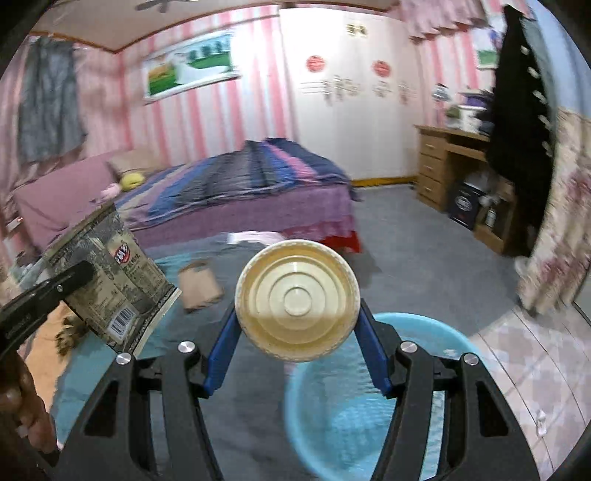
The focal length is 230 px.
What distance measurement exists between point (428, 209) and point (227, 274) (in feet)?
6.198

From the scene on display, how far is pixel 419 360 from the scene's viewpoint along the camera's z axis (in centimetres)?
6.4

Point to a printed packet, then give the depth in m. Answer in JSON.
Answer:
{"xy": [111, 281], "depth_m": 0.147}

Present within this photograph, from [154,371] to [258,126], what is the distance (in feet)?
9.544

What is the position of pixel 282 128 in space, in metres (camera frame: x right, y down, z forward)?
(-0.172, -1.419, 2.588)

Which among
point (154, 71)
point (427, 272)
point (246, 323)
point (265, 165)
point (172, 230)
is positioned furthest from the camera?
point (154, 71)

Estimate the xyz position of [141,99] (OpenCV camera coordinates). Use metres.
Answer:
(-2.042, -1.892, 2.025)

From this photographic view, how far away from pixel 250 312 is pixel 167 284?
0.152 metres

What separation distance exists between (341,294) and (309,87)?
2359 millimetres

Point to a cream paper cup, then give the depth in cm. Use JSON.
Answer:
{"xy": [297, 300], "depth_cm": 11.1}

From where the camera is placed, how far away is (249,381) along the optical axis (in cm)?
23.1

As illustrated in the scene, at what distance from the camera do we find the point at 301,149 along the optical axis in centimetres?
175.9

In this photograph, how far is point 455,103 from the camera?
151.6 centimetres

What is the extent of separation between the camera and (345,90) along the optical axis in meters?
1.914

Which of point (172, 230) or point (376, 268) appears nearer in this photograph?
point (172, 230)

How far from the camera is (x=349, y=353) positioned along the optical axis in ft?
0.973

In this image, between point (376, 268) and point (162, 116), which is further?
point (162, 116)

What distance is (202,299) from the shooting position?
0.361m

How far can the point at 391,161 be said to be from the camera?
231.7cm

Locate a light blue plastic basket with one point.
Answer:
(369,400)
